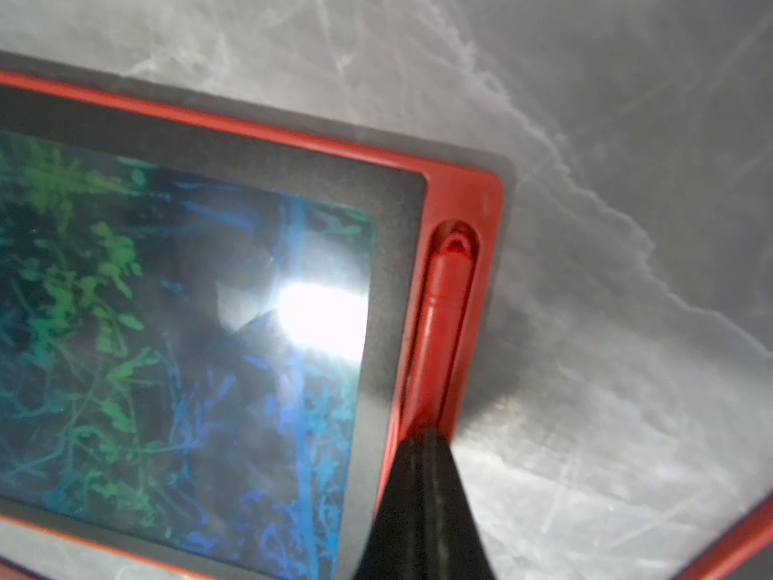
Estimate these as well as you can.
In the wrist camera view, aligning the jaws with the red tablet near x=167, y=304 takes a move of 58 mm to the left and 35 mm up.
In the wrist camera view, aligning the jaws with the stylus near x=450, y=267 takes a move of 9 mm to the right and 50 mm up.
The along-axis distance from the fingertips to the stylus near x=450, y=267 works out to 5 mm.
